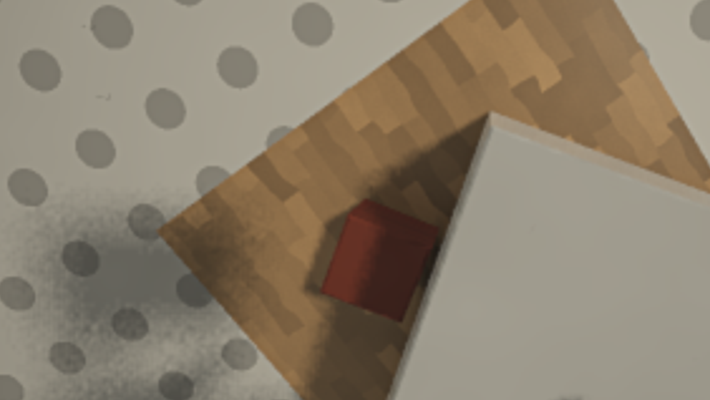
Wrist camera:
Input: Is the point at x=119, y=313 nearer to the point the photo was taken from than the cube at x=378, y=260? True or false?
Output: False.
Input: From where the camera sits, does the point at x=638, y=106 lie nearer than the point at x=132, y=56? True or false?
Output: True.
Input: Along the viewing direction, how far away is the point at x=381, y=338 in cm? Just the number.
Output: 25.0
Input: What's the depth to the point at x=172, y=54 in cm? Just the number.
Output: 24.8
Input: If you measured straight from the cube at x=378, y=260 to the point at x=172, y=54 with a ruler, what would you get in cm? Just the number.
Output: 11.5
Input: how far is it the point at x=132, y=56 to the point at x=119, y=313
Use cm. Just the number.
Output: 10.9
